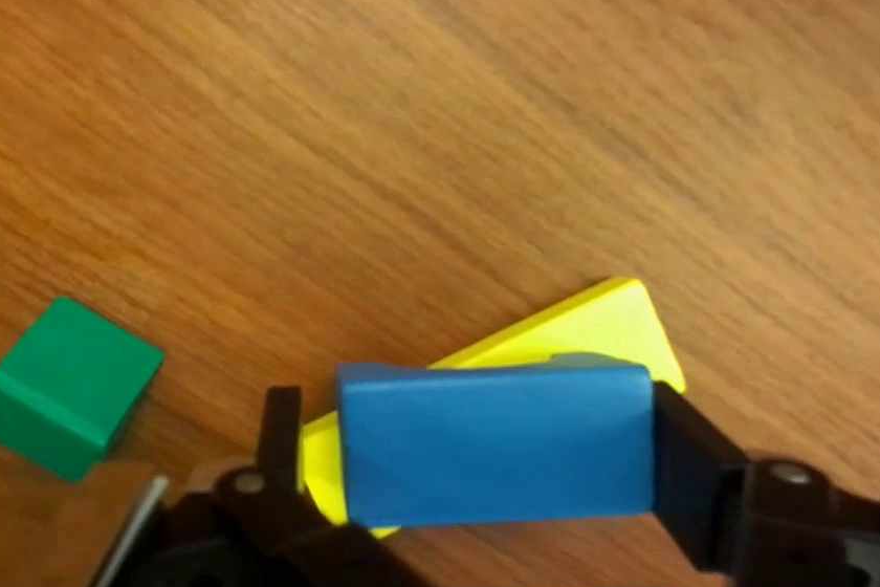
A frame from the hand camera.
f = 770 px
the green block at pixel column 74, row 372_width:
3.0 centimetres
distance from camera to the green block at pixel column 74, row 372:
17.6 centimetres
